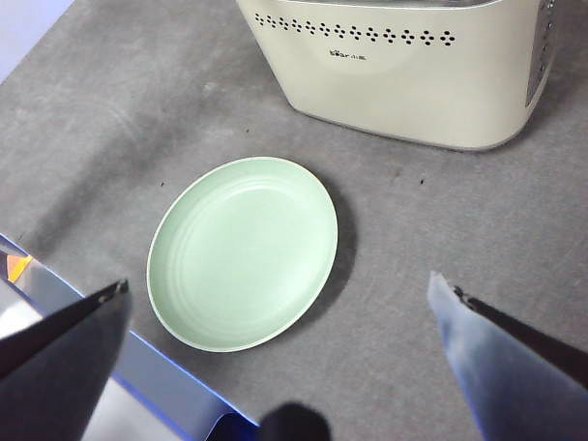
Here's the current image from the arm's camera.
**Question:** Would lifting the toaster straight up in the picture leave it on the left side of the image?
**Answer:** no

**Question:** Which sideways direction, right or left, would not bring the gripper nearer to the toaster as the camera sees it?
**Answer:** left

